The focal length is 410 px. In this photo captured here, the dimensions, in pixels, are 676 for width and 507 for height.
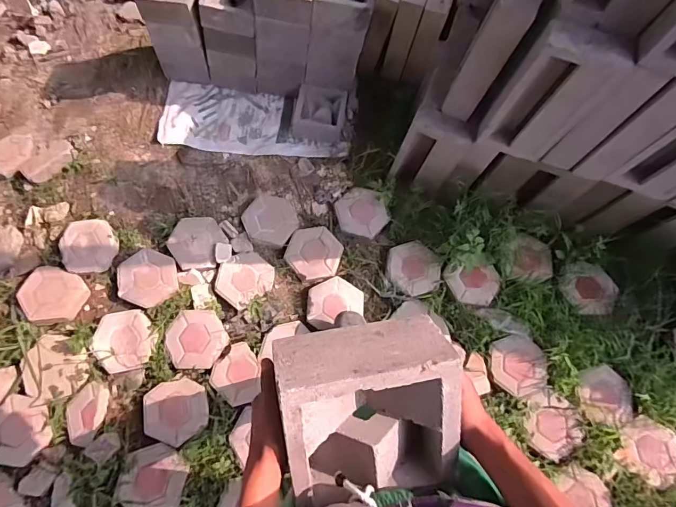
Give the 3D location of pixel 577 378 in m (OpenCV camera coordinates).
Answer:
(0.805, 0.422, 1.455)

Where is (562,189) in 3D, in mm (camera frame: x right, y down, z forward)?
(733, -209, 1409)

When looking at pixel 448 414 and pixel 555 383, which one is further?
pixel 555 383

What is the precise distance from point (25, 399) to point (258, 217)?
967 millimetres

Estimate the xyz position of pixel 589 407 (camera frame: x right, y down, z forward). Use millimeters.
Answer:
(839, 515, 1445)

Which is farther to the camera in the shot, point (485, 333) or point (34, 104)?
point (34, 104)

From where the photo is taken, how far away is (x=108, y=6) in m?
1.852

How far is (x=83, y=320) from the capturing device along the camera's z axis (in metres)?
1.368

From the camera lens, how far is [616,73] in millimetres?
998

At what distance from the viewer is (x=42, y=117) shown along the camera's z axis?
1.674 metres

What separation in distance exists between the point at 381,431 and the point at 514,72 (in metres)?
1.057

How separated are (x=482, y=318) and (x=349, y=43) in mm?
1102

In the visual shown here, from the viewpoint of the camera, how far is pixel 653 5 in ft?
2.959

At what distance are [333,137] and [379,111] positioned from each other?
23.0cm

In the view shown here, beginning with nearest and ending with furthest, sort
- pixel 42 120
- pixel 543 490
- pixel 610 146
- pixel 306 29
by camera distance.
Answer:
1. pixel 543 490
2. pixel 610 146
3. pixel 306 29
4. pixel 42 120

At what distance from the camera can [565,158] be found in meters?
1.311

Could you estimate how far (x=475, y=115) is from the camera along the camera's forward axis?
1318mm

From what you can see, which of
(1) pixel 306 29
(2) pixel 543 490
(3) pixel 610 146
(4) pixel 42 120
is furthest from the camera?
(4) pixel 42 120

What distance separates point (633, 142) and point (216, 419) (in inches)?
58.60

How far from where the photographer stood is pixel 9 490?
1181mm

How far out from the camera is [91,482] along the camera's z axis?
3.917ft

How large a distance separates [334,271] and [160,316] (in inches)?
24.80

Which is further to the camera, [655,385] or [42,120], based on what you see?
[42,120]
